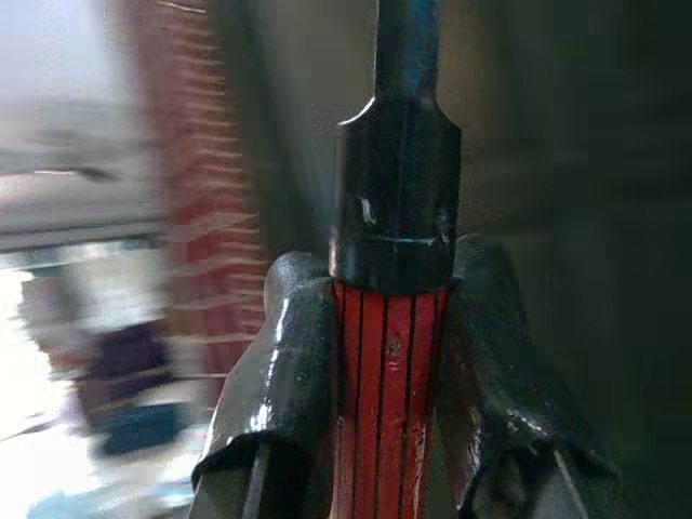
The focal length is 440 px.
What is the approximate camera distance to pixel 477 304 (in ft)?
0.230

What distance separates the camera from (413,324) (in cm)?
7.3

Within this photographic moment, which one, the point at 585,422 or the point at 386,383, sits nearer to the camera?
the point at 585,422

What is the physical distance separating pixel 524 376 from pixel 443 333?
1.8 centimetres

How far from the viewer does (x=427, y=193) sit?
69 millimetres

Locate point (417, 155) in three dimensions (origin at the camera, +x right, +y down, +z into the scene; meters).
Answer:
(0.011, -0.016, 0.067)

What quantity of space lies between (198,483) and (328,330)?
0.028 meters

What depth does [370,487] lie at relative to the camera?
0.090 meters

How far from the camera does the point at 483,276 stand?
0.077m

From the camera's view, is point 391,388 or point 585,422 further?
point 391,388

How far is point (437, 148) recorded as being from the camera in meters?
0.068

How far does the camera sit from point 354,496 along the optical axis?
93mm

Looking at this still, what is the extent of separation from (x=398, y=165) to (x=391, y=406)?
43mm

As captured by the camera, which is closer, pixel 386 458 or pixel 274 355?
pixel 274 355

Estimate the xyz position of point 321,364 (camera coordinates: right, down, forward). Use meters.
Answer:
(-0.004, 0.016, 0.065)

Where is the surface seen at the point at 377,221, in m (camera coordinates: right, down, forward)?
(0.005, -0.006, 0.069)

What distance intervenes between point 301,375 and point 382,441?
32 mm

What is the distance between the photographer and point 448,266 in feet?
0.240

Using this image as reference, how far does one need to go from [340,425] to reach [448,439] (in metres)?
0.024

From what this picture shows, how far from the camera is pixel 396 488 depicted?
0.290ft
